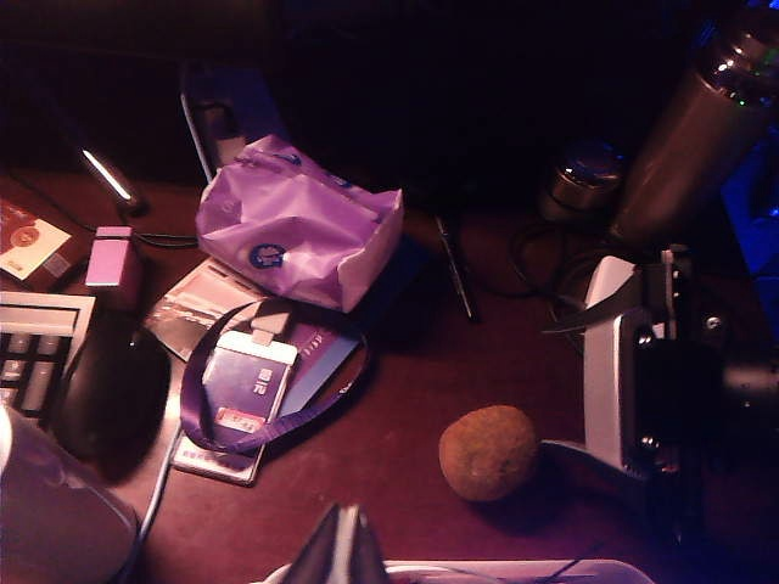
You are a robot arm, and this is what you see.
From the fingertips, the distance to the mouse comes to 13.2 inches.
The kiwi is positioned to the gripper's right.
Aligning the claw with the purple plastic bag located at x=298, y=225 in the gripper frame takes 2.7 inches left and 2.9 inches down.
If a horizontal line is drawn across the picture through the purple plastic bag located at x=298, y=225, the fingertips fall below it.
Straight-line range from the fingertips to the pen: 16.2 inches.
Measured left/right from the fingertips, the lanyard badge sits 4.2 inches left.
